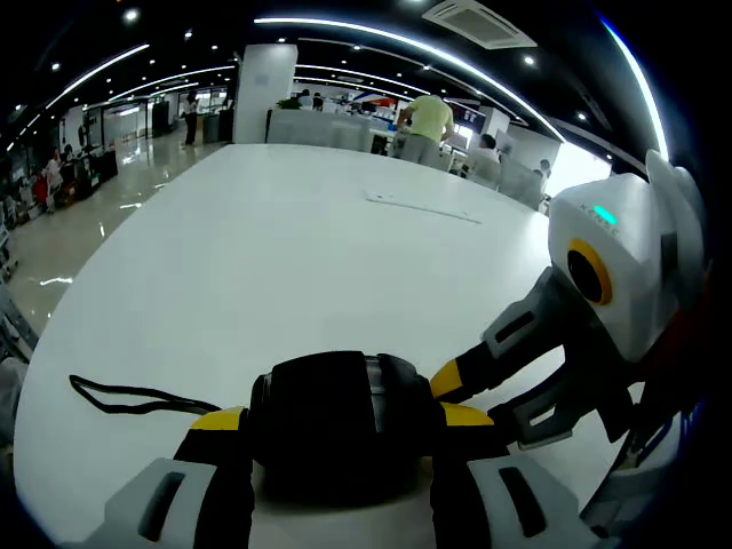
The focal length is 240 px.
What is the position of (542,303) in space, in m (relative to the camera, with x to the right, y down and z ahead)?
(0.112, 0.008, 0.111)

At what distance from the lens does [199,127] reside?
366.6 centimetres

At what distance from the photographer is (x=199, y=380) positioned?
0.14m

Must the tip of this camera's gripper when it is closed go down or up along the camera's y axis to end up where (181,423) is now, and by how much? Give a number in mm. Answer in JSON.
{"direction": "down", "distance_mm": 30}

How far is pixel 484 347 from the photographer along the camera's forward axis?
0.13 meters

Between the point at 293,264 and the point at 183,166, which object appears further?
the point at 183,166

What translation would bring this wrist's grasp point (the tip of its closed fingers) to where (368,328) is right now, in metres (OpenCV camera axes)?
(0.010, -0.024, 0.095)

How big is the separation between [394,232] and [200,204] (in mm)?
326

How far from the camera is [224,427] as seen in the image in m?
0.07

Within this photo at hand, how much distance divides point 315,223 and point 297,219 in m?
0.03

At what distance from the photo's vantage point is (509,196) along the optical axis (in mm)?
1256

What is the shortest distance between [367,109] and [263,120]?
267.7 centimetres

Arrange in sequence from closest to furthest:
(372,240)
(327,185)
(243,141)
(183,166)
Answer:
(372,240) → (327,185) → (183,166) → (243,141)

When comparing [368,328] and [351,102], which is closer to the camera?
[368,328]

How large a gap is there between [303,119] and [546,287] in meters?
1.12

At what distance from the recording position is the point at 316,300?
224 millimetres

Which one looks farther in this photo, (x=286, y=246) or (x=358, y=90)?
(x=358, y=90)

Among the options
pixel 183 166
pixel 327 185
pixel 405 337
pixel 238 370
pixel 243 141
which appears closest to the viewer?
pixel 238 370

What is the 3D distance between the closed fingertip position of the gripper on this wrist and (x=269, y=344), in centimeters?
9.4

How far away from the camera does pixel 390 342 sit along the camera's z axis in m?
0.20

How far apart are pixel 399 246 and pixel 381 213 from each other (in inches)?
4.32

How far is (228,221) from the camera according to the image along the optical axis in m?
0.30

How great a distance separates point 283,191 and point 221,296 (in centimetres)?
28.5

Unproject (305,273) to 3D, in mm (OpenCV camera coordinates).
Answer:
(-50, -16, 249)

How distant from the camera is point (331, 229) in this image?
330 mm

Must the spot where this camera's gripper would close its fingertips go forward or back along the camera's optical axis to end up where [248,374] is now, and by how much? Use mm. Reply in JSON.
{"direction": "forward", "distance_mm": 39}

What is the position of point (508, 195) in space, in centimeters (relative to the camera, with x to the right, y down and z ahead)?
(100.8, -61.6, 125.3)
